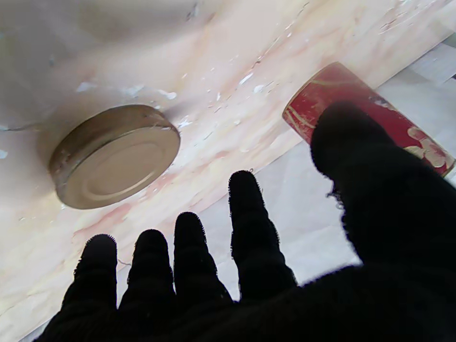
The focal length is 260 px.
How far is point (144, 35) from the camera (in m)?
0.131
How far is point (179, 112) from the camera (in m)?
0.203
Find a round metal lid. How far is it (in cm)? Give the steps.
Pixel: (117, 151)
Opposite edges: (56, 186), (172, 124)
Apparent size = sqrt((172 - 56)^2 + (186 - 124)^2) = 132 px
Physical size ≈ 8.0 cm
Depth = focal length * physical size / apparent size = 260 * 8.0 / 132 = 15.8 cm
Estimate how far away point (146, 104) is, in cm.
17.2
